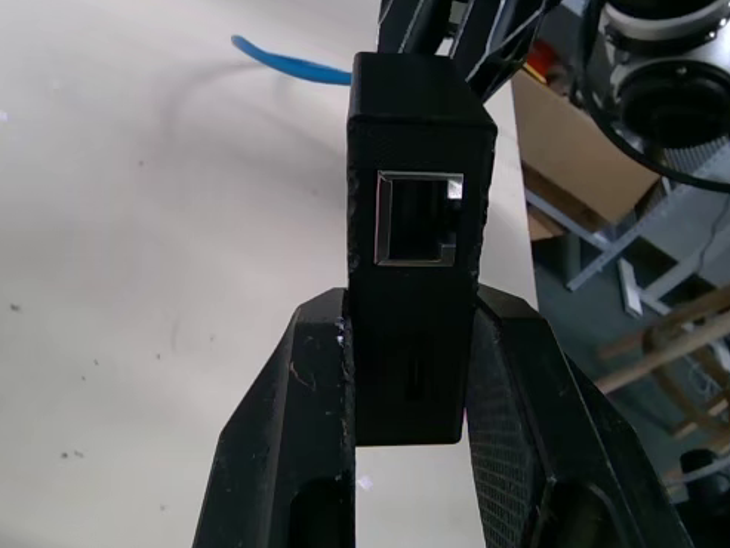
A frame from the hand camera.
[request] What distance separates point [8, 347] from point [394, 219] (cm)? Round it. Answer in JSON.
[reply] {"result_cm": 15}
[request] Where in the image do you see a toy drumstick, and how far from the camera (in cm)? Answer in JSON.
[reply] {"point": null, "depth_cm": null}
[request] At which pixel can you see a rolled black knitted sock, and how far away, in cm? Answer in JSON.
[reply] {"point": null, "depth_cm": null}
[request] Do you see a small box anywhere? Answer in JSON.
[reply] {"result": true}
